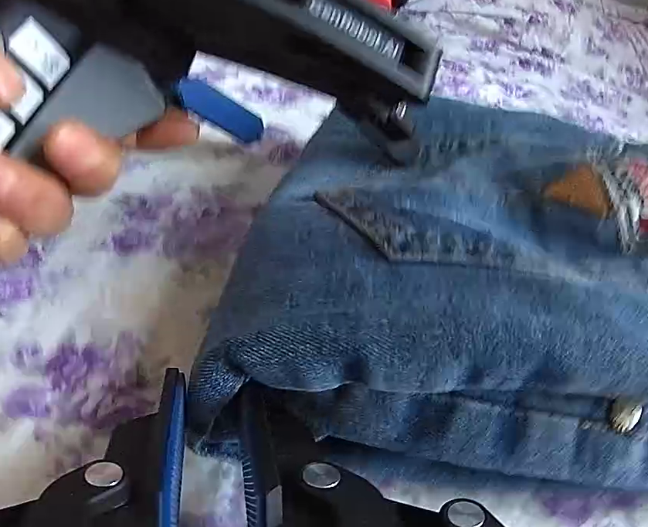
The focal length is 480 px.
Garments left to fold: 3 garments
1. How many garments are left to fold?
3 garments
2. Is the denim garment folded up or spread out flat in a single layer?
The denim garment is folded up.
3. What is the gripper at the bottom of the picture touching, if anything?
The blue denim garment
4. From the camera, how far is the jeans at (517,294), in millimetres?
Around 126 mm.
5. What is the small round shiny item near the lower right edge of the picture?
It is a metal button on the denim.
